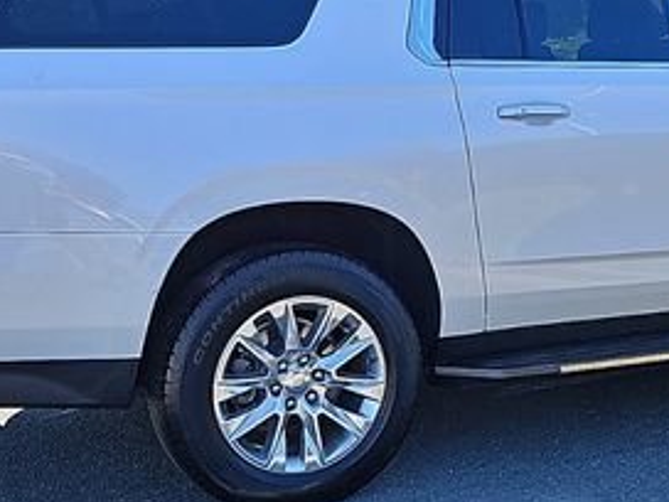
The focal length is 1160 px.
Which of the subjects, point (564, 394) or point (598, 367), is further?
point (564, 394)

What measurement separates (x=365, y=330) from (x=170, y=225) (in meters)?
0.74

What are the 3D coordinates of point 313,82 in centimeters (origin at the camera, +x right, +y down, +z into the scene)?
(-6, -53, 369)

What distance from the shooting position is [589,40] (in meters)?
4.09

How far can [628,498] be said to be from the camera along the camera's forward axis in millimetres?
3822

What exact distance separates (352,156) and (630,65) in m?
1.14

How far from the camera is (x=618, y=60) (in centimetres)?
409

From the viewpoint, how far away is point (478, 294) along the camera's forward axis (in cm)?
396

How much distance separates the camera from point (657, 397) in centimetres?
481

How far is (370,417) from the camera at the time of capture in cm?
388

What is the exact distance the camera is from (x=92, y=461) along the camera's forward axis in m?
4.36

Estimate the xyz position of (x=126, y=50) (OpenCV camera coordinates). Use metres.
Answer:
(-0.61, -0.60, 3.55)

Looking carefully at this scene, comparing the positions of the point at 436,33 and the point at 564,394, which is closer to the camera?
the point at 436,33

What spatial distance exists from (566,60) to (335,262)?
110cm

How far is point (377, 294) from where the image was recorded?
382cm

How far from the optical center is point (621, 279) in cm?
413

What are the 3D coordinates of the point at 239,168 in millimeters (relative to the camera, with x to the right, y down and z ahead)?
(-284, -253, 3599)

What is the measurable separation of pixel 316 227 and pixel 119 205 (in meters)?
0.68

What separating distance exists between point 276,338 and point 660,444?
1564 mm

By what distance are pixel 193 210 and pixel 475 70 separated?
3.50 feet
